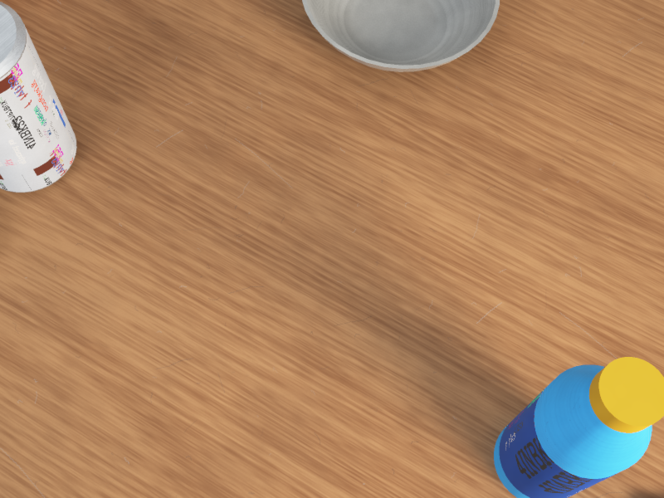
From the bottle at (581, 429), how far is the surface at (159, 109)?
A) 0.228 m B) 0.593 m C) 0.957 m D) 0.368 m
=> D) 0.368 m
Tell me how far it is between the surface at (590, 490) and the surface at (21, 73).
A) 0.241 m B) 0.407 m
=> B) 0.407 m
The bottle at (581, 429) — depth?
A) 0.363 m B) 1.564 m C) 0.753 m
=> A) 0.363 m
the depth at the surface at (590, 490)?
A) 0.477 m B) 0.243 m
=> A) 0.477 m
Say the depth of the surface at (21, 73).
A) 0.690 m B) 0.303 m C) 1.040 m D) 0.458 m
=> D) 0.458 m
The surface at (616, 421) vs the surface at (12, 54), which is nearer the lens?
A) the surface at (12, 54) B) the surface at (616, 421)
=> B) the surface at (616, 421)
The surface at (526, 492) is how far from the surface at (12, 54)?
A) 0.718 m B) 0.197 m C) 0.103 m D) 0.376 m
=> D) 0.376 m
